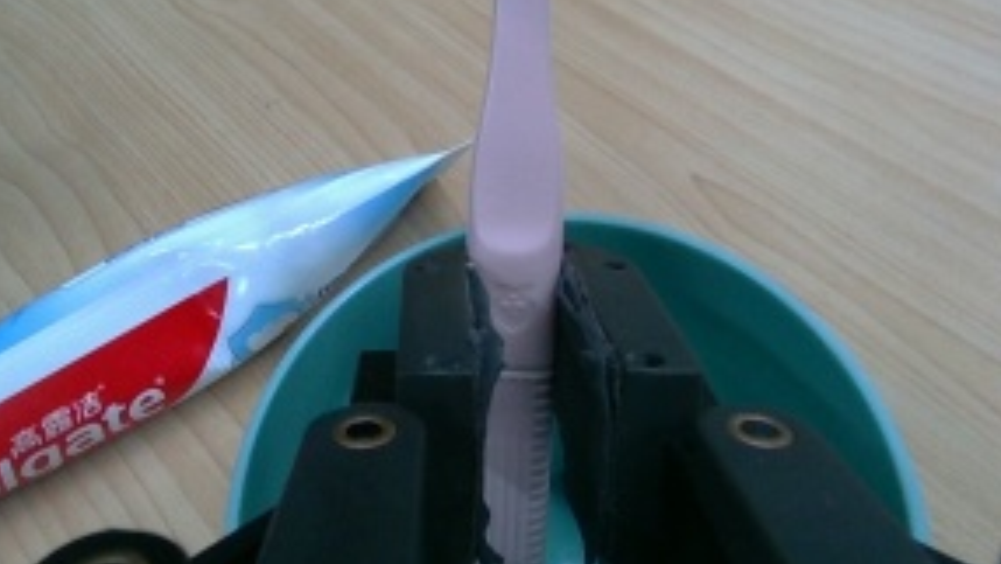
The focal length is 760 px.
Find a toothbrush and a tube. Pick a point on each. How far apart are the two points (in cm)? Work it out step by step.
Toothbrush: pixel (516, 145), depth ≈ 9.2 cm
Tube: pixel (117, 345), depth ≈ 20.3 cm
Offset across the image ≈ 10.3 cm
Depth offset = 20.3 - 9.2 = 11.1 cm
Total distance = sqrt(offset across the image^2 + depth offset^2) = sqrt(10.3^2 + 11.1^2) = 15.1 cm
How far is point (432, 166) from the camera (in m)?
0.213
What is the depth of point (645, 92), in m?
0.276
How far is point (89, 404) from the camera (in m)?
0.203
